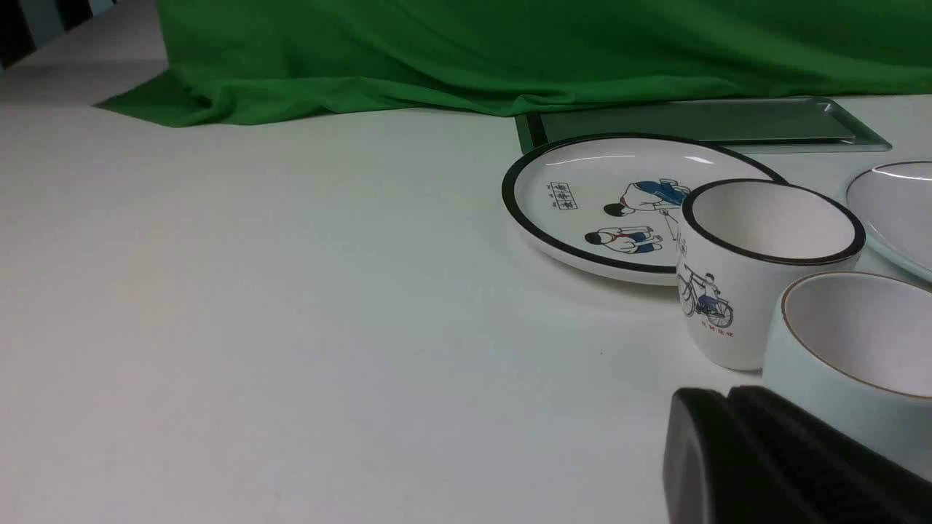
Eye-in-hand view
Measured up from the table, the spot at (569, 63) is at 3.5 cm.
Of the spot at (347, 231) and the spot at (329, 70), the spot at (329, 70) is higher.
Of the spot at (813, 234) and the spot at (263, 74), the spot at (813, 234) is higher.
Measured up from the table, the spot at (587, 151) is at 1.6 cm.
